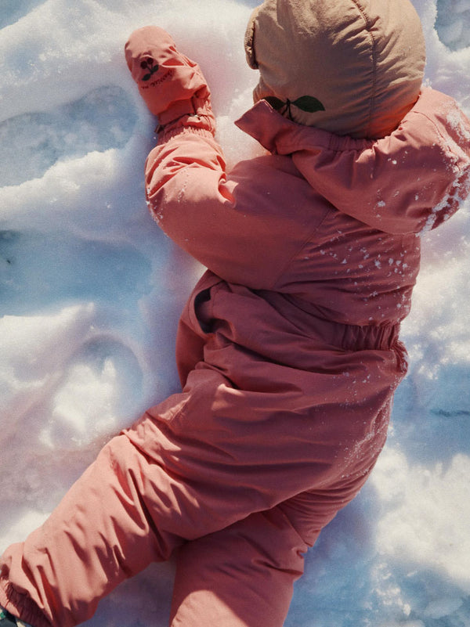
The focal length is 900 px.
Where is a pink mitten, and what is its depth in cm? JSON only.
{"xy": [166, 76], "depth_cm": 106.5}
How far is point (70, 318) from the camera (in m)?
1.109
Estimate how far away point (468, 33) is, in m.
1.259
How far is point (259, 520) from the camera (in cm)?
102.0
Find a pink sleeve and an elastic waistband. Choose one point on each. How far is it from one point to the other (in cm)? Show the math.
Pink sleeve: pixel (229, 207), depth ≈ 94.2 cm
Elastic waistband: pixel (336, 328), depth ≈ 97.7 cm
Difference in the image plane ≈ 17.2 cm
Depth difference = 97.7 - 94.2 = 3.5 cm
Distance = sqrt(difference in the image plane^2 + depth difference^2) = sqrt(17.2^2 + 3.5^2) = 17.6 cm
